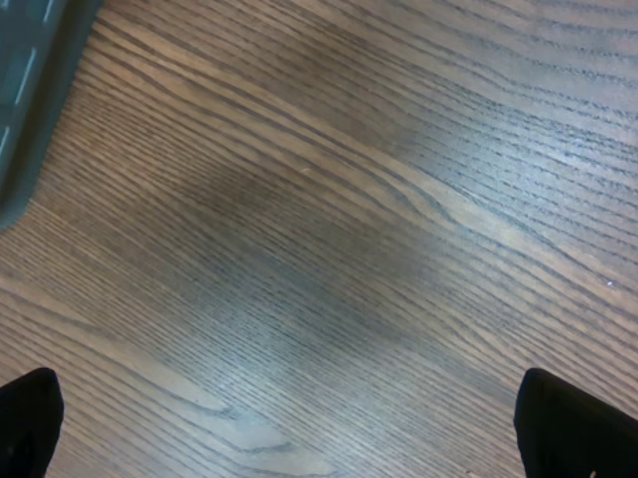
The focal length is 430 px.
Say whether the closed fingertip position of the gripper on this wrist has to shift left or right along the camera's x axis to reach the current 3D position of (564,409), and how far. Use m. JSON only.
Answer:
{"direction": "right", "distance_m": 0.052}

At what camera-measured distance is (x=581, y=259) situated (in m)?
0.206

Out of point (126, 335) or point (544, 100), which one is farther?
point (126, 335)

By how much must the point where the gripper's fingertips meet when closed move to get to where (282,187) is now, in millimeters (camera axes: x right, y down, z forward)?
(-10, -60, 123)

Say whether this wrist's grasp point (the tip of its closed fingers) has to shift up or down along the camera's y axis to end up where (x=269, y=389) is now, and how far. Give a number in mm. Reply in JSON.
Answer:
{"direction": "down", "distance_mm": 50}

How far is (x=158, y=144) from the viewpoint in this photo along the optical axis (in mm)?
221

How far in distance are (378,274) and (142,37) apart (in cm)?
16.9

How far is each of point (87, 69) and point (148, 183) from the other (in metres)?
0.068

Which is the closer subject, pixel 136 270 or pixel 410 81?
pixel 410 81

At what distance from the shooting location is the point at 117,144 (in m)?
0.224

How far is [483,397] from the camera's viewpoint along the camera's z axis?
224mm

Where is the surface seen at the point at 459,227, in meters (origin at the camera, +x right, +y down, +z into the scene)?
(0.066, -0.005, 0.210)

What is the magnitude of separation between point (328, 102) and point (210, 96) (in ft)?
0.196

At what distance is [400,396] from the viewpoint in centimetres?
22.9

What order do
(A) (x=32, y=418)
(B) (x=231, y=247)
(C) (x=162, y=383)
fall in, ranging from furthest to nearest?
(C) (x=162, y=383), (B) (x=231, y=247), (A) (x=32, y=418)

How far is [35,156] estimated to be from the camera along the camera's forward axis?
0.728ft

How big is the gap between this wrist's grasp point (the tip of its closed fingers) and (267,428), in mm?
167

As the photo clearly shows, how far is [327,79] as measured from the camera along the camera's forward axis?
20.5 cm

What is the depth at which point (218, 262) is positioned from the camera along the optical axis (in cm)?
22.9

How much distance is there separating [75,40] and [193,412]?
213 millimetres

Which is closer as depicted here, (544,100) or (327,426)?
(544,100)

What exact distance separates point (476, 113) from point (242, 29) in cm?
11.7

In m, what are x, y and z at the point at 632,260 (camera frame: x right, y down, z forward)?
(0.139, 0.010, 0.204)

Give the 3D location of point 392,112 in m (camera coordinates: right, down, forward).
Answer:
(0.034, -0.059, 0.205)

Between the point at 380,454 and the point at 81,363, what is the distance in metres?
0.184

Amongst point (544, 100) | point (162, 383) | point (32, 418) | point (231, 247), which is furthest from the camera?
point (162, 383)

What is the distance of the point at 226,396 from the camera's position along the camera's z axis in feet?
0.796
